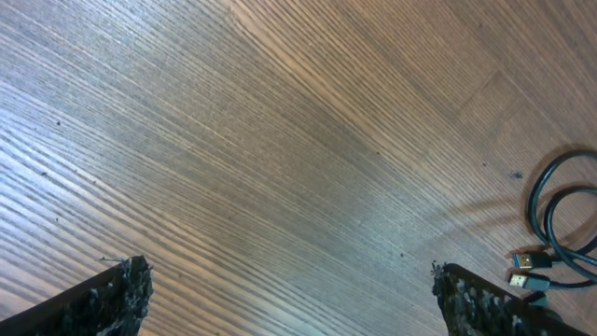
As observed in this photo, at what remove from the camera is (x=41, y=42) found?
0.158 m

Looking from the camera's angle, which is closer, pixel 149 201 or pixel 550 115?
pixel 149 201

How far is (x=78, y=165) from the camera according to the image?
179 mm

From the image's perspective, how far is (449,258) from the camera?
0.261m

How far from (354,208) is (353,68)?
0.099 metres

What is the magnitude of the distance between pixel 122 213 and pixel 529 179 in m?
0.314

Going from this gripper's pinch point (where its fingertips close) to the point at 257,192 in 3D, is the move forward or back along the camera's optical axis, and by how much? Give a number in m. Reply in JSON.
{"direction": "forward", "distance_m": 0.112}

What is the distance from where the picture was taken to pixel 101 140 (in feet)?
0.582

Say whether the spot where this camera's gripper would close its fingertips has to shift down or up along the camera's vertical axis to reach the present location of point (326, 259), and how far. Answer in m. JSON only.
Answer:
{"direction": "down", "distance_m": 0.036}

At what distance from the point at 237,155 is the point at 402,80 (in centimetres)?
12.1

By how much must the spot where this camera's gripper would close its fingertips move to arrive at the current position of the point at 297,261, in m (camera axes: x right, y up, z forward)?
(-0.001, -0.037, 0.135)

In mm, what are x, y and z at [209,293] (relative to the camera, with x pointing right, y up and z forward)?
(-66, -92, 223)

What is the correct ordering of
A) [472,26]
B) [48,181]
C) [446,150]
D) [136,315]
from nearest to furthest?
1. [136,315]
2. [48,181]
3. [472,26]
4. [446,150]

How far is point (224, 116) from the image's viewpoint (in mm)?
188

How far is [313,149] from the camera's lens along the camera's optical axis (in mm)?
206

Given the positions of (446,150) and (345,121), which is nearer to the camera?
(345,121)

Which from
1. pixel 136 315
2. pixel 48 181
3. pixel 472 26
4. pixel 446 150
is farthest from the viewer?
pixel 446 150

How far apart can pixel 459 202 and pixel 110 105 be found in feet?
0.844

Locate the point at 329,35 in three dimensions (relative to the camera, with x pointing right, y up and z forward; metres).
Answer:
(0.019, 0.082, 0.186)

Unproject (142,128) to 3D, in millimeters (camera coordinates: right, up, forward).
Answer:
(-94, 24, 180)

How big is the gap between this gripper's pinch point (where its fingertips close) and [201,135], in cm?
12.3

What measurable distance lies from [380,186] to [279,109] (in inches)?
3.71

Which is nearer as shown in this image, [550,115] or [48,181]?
[48,181]

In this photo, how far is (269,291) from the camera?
23.3 cm

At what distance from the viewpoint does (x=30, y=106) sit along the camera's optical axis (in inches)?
6.50

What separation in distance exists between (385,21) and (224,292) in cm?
21.9

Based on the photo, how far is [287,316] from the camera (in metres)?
0.244
